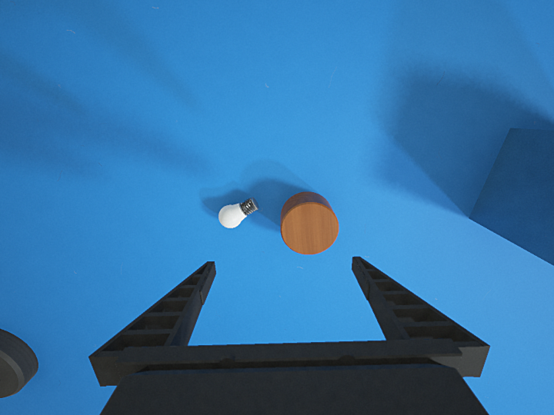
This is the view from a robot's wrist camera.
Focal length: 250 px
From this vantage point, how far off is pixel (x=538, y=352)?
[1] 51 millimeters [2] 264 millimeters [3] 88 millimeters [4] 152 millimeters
[2] 264 millimeters
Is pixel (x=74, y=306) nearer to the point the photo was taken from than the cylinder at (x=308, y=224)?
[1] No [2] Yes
[1] No
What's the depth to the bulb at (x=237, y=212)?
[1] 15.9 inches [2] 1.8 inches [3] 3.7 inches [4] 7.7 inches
[4] 7.7 inches
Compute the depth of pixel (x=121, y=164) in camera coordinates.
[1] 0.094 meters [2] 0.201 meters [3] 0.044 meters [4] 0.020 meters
[2] 0.201 meters
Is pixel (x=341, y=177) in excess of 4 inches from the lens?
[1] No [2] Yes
[2] Yes
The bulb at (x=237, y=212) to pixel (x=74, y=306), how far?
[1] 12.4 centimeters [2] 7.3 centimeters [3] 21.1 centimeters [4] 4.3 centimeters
[3] 21.1 centimeters
